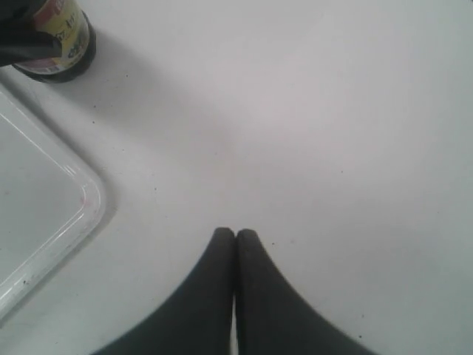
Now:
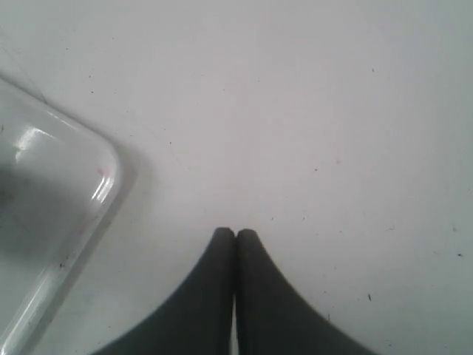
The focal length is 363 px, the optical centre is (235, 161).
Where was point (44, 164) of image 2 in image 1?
[28, 181]
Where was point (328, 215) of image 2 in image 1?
hidden
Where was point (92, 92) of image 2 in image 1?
[91, 121]
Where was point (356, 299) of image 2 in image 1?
out of view
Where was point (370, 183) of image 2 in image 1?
[314, 263]
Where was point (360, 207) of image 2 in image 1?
[301, 281]
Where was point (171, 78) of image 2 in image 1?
[171, 128]
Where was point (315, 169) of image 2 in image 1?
[274, 241]
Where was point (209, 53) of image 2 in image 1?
[211, 115]
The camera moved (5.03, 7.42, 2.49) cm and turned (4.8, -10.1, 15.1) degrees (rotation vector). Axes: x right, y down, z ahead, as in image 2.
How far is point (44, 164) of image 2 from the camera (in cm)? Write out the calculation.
In image 1: (28, 181)
Lens distortion: small
Without the rotation = (28, 181) rotated by (-4.8, 10.1, -15.1) degrees = (118, 251)
Shift in y = 251 - 164 = 87 px
Pixels from centre = 251 - 161 = 90 px
Depth = (focal length * move down - pixels from centre * move ahead) / shift = (363 * 7.42 - 90 * 2.49) / 87 = (2693.46 - 224.1) / 87 = 2469.36 / 87 = 28.4 cm
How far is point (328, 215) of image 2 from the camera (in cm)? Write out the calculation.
In image 1: hidden, so can't triangulate
Depth: about 28.4 cm
